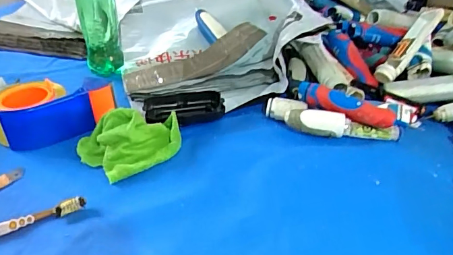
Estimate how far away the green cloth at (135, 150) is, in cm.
51.1
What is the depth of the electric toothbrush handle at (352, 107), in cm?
53.5
